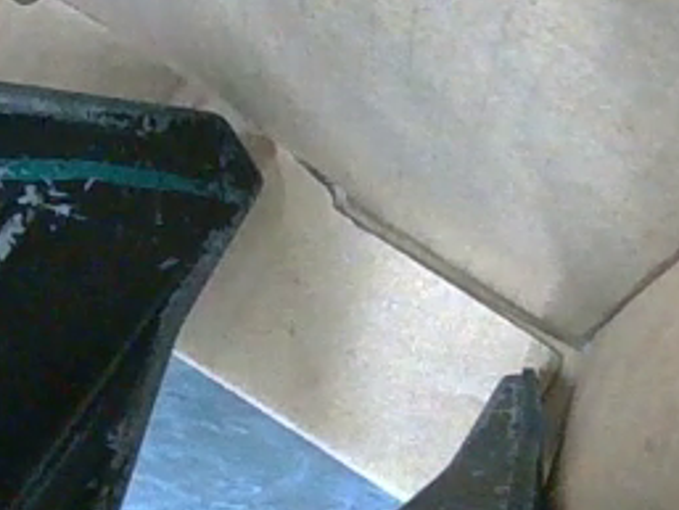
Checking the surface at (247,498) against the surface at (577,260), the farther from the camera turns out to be the surface at (247,498).
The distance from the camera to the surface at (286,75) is 135 mm.
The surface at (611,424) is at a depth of 113 mm.
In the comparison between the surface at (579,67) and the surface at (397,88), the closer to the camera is the surface at (579,67).
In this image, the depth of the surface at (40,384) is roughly 123 mm.
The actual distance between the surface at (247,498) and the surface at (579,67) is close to 89 mm.
